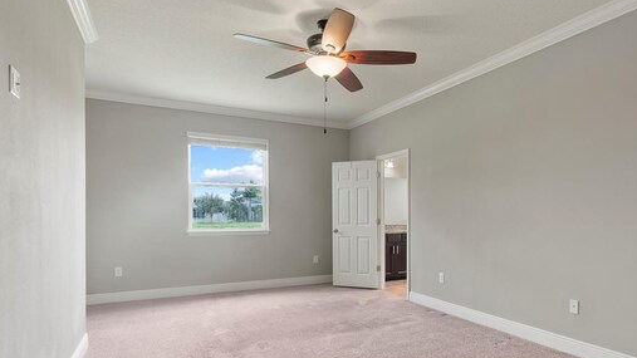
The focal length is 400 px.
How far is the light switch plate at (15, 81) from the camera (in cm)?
179.0
